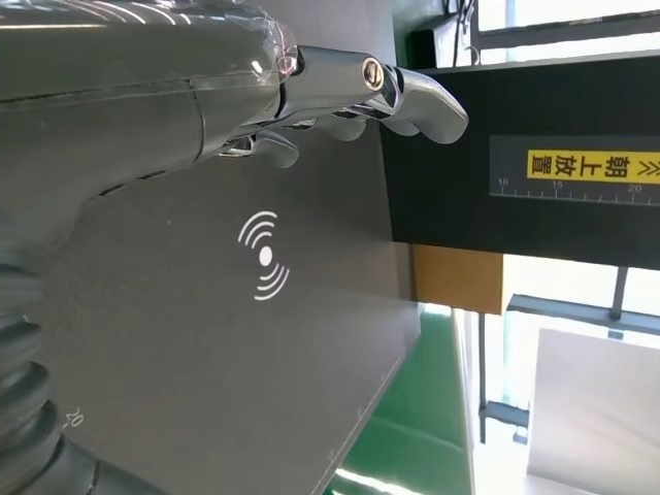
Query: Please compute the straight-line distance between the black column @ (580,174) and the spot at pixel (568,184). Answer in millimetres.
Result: ~10 mm
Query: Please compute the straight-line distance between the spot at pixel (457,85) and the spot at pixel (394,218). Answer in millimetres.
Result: ~127 mm
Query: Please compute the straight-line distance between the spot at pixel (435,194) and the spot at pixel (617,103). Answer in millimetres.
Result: ~142 mm
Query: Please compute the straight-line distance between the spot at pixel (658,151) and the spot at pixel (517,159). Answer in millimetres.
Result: ~85 mm
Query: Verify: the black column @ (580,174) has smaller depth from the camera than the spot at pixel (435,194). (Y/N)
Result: Y.
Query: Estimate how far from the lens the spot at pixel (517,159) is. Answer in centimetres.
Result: 31.7 cm, roughly.
